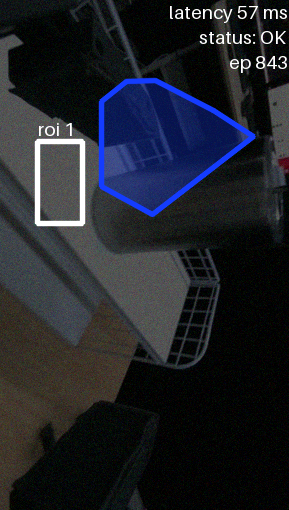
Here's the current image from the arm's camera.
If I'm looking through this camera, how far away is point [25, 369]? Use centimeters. 40.9 cm
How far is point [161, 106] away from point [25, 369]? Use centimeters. 209.7 cm
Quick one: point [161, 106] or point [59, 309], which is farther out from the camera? point [161, 106]
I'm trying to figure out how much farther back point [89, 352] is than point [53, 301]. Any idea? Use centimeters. 9.0 cm
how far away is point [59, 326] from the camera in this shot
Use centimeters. 44.4 cm
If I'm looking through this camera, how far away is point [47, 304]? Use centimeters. 42.7 cm
